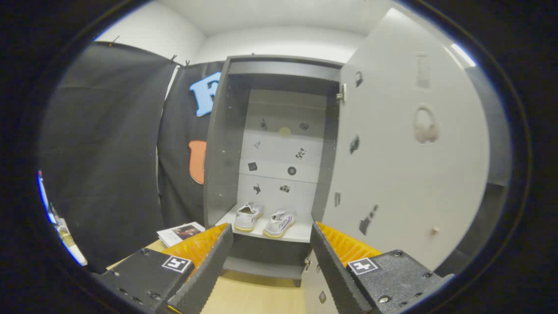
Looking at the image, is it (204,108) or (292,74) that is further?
(204,108)

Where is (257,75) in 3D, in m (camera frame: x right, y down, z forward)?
(-0.069, -0.324, 0.480)

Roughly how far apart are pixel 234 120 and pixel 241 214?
38.4cm

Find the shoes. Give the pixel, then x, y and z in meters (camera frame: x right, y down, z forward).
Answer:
(279, 224), at (0.004, 0.245, 0.460)

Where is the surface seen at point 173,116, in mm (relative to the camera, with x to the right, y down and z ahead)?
(-712, -328, 881)

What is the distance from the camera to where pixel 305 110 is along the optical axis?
685 mm

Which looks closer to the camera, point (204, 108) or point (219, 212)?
point (219, 212)

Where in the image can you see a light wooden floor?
[251,304]

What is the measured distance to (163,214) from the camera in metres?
0.897

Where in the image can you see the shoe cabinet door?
(409, 172)

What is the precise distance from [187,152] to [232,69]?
2.336 ft

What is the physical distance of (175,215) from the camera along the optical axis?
88.9 centimetres

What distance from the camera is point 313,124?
680mm

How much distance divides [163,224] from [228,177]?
36.32 inches

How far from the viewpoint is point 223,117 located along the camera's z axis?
1.564 ft

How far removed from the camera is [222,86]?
1.402ft

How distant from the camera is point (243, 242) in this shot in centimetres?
62.6

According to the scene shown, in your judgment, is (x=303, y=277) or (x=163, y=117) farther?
(x=163, y=117)

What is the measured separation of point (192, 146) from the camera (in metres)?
0.917

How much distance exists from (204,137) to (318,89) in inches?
29.31

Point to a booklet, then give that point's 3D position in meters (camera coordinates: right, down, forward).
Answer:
[180,232], at (-0.497, 0.436, 0.598)
